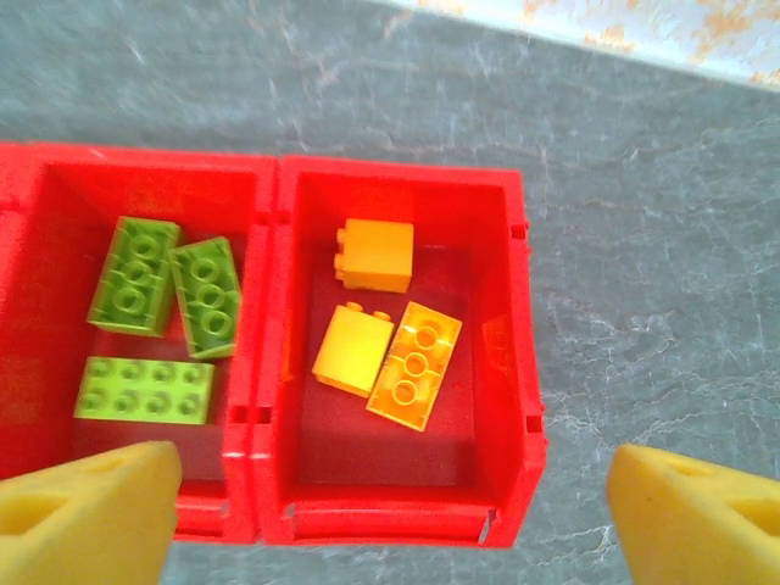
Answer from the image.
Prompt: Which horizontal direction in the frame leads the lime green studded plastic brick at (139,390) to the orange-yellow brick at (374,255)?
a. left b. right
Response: b

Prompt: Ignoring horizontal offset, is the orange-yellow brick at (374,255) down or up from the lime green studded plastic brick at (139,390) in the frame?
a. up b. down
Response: a

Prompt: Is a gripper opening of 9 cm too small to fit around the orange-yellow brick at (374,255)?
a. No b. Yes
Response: a

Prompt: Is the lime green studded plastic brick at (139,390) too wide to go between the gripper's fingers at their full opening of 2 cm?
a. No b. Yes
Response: b

